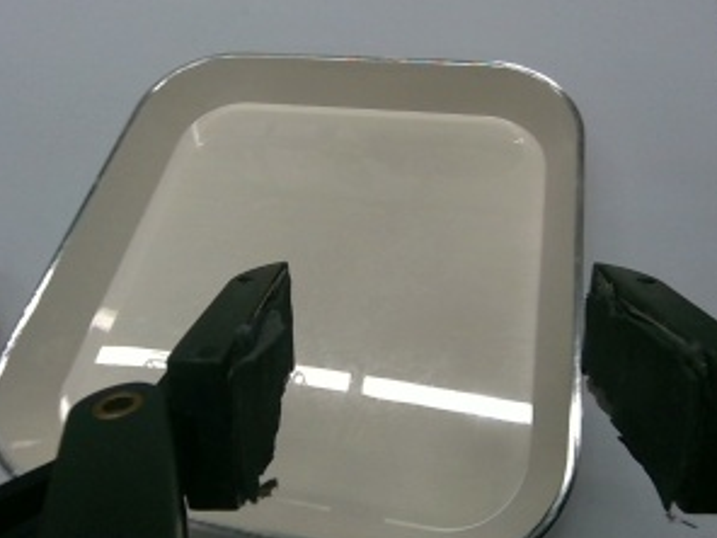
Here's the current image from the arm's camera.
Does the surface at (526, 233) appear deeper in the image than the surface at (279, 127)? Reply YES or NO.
NO
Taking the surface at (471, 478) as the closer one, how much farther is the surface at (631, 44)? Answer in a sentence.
Along the optical axis, the surface at (631, 44) lies beyond the surface at (471, 478) by 6.3 cm.
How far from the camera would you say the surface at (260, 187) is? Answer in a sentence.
The surface at (260, 187) is at a depth of 18.5 cm.
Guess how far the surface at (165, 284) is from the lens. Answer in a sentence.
The distance between the camera and the surface at (165, 284) comes out to 17.3 cm.
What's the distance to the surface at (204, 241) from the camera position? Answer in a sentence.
From the lens, the surface at (204, 241) is about 17.8 cm away.
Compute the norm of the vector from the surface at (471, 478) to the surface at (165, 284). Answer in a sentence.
The real-world distance between the surface at (471, 478) and the surface at (165, 284) is approximately 11.0 cm.
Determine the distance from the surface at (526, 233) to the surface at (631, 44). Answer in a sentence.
Taking depth into account, the surface at (526, 233) and the surface at (631, 44) are 9.7 cm apart.
